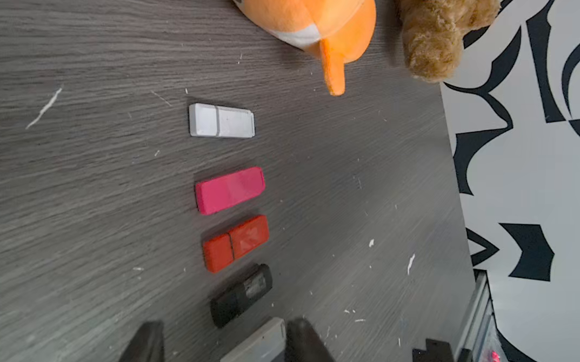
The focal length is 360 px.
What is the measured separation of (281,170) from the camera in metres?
0.287

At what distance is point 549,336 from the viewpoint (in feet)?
2.595

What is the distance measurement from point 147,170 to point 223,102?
0.075 meters

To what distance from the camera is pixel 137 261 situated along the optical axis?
17.8 cm

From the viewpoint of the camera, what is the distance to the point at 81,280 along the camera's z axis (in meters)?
0.153

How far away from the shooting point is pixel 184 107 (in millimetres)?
208

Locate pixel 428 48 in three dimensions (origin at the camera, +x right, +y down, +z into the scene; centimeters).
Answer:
(16.0, -15.1, 45.9)

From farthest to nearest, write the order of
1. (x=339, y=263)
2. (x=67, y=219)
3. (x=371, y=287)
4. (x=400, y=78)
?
1. (x=400, y=78)
2. (x=371, y=287)
3. (x=339, y=263)
4. (x=67, y=219)

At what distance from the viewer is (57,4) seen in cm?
14.4

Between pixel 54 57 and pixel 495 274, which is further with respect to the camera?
pixel 495 274

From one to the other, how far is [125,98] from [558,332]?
2.835ft

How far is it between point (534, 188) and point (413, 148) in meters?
0.315

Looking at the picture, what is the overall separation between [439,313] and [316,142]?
1.175 feet

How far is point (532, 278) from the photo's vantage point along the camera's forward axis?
2.556 ft

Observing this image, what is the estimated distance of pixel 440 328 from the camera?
1.879ft

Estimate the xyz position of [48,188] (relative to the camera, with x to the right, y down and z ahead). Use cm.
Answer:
(-10.5, 0.4, 14.1)

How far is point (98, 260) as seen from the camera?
0.160m

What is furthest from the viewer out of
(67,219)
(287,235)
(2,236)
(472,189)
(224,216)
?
(472,189)

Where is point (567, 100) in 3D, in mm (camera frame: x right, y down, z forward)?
(437, -129, 677)

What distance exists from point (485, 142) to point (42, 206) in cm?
76.8

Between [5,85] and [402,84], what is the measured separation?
0.500 metres

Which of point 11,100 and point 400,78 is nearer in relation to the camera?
point 11,100

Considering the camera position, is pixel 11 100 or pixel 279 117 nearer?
pixel 11 100
